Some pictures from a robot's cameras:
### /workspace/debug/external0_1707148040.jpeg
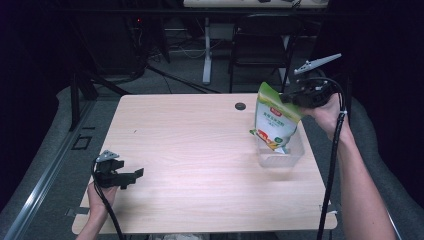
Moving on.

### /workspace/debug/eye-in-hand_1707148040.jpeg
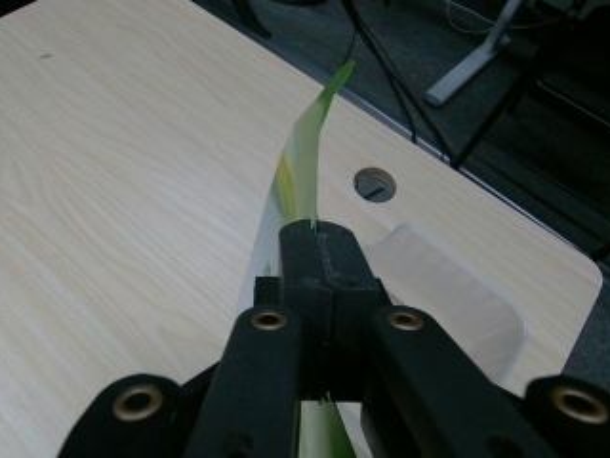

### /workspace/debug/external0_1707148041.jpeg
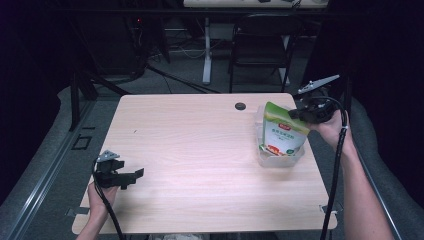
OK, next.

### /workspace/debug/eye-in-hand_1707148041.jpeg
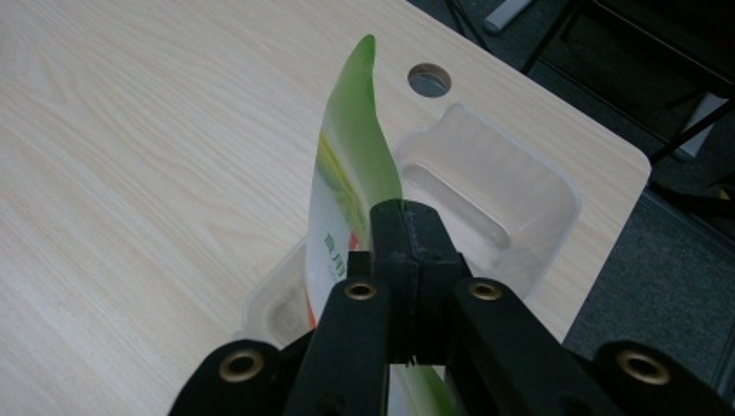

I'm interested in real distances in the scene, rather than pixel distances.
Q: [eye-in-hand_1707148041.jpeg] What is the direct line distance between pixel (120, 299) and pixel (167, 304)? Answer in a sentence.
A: The actual distance between pixel (120, 299) and pixel (167, 304) is close to 38 mm.
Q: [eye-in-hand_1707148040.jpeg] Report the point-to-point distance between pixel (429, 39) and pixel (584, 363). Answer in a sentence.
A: The distance of pixel (429, 39) from pixel (584, 363) is about 1227 mm.
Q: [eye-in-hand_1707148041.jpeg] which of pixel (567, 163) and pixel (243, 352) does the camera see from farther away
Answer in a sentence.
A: Comparing pixel (243, 352) and pixel (567, 163), the more distant object is pixel (567, 163).
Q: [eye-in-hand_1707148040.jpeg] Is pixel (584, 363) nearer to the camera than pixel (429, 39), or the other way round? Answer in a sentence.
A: Out of pixel (429, 39) and pixel (584, 363), closest to the camera is pixel (584, 363).
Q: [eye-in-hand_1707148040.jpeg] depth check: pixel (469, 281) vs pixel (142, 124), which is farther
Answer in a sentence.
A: Between pixel (469, 281) and pixel (142, 124), the object deeper in the scene is pixel (142, 124).
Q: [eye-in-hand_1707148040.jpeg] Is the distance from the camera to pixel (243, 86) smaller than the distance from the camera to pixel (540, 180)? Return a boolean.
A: true
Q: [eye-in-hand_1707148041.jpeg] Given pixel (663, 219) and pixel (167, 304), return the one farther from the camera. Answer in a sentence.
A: Looking at pixel (663, 219) and pixel (167, 304), the one further back is pixel (663, 219).
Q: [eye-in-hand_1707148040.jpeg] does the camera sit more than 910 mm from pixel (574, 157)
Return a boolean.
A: true
